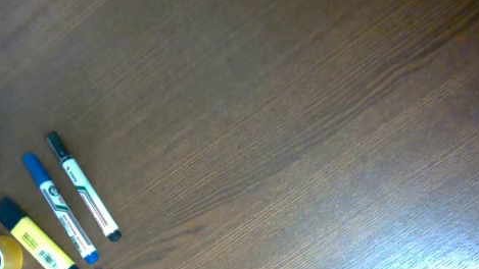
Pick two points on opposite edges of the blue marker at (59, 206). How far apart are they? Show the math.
Real size: about 14.2 cm
Edge pixels: (26, 154), (94, 261)
Size in pixels = sqrt((94 - 26)^2 + (261 - 154)^2) = 127 px
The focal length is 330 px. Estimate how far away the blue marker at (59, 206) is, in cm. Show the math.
Distance from the camera = focal length * real size / size in pixels = 330 * 14.2 / 127 = 36.9 cm
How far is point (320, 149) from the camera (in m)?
0.332
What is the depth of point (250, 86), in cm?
34.9
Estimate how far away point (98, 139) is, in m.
0.368
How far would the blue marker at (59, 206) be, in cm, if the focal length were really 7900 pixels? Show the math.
Distance from the camera = focal length * real size / size in pixels = 7900 * 14.2 / 127 = 883.3 cm
